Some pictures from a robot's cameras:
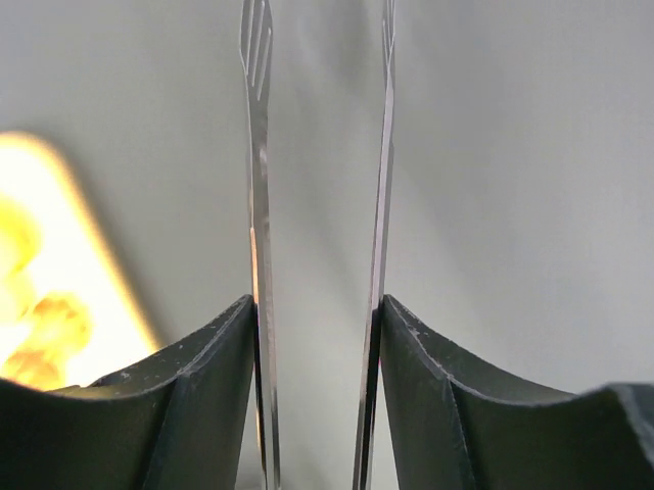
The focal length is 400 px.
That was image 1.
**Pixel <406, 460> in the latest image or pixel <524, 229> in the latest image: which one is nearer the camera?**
Pixel <406, 460> in the latest image

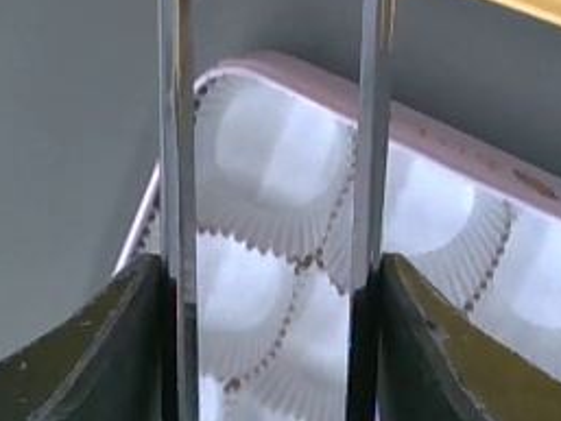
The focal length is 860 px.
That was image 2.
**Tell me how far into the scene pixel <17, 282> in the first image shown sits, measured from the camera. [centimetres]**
Approx. 25.4 cm

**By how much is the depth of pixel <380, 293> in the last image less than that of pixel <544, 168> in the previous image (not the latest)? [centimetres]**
8.8 cm

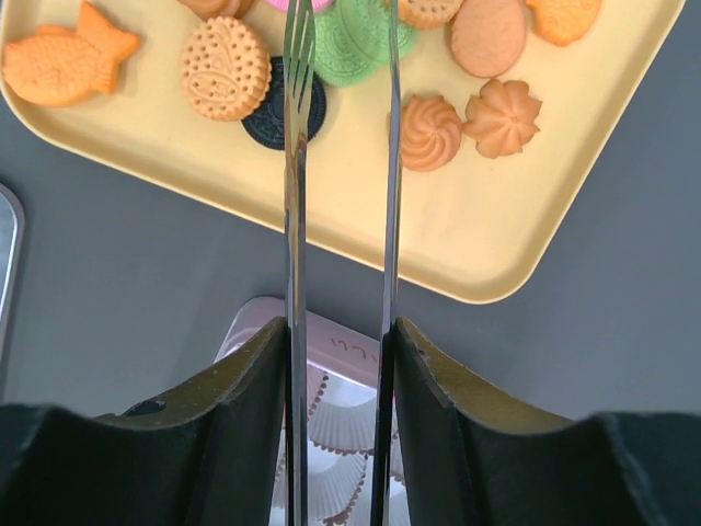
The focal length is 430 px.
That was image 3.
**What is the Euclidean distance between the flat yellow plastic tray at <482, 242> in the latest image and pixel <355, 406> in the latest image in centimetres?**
Approx. 13.6 cm

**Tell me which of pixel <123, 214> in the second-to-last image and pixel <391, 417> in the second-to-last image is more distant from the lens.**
Pixel <123, 214> in the second-to-last image

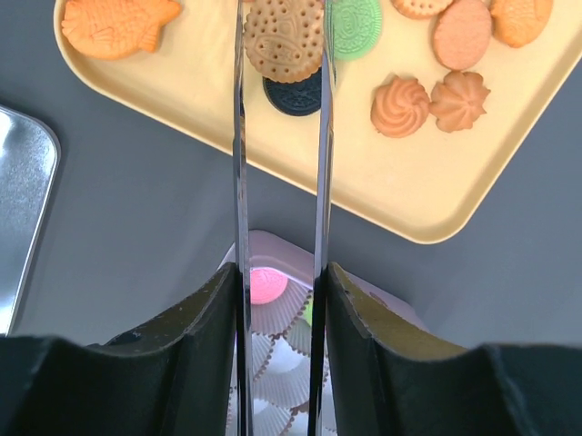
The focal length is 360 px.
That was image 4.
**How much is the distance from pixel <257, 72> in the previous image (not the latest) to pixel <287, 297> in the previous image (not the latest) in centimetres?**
Approx. 12.4 cm

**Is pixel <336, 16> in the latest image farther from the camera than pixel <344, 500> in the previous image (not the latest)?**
No

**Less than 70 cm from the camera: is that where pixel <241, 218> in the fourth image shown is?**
Yes

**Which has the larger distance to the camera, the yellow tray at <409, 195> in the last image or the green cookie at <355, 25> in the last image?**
The yellow tray

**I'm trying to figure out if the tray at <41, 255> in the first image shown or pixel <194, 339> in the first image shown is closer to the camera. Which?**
Pixel <194, 339> in the first image shown

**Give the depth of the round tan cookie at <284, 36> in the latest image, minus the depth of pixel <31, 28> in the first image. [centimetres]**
-3.9 cm

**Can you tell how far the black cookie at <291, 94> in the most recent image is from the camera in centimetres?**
Approx. 22.4 cm

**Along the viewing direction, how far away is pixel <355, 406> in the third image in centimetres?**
Approx. 29.0 cm

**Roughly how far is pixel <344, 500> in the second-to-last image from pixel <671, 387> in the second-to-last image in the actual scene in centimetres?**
Approx. 25.7 cm

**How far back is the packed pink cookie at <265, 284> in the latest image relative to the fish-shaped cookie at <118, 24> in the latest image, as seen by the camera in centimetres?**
Approx. 8.3 cm

